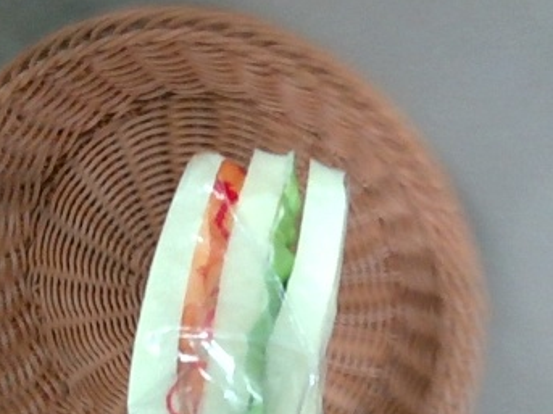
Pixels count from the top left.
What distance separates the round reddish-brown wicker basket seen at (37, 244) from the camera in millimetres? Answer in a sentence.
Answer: It's roughly 366 mm from the lens.
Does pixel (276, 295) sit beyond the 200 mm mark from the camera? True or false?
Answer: false
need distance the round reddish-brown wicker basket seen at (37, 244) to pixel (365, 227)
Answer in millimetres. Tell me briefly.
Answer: Just about 190 mm.
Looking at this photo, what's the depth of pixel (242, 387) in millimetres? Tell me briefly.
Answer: Depth: 145 mm.
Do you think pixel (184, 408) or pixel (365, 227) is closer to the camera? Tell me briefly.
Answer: Should be pixel (184, 408).
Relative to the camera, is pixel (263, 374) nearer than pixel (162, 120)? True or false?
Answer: true
